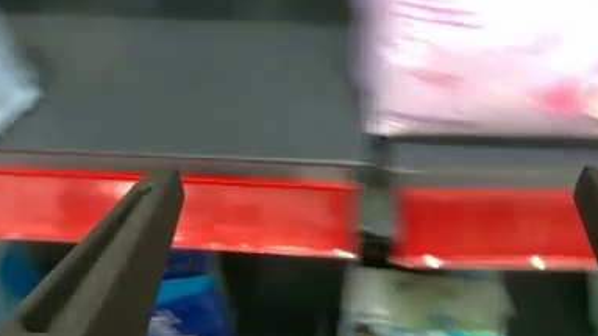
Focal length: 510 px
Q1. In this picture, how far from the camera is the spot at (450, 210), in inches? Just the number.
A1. 9.5

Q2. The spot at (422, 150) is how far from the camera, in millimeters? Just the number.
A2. 252

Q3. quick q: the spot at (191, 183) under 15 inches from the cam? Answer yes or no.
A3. Yes.

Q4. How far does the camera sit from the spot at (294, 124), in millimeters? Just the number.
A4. 273

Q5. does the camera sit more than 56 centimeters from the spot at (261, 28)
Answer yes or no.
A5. No.

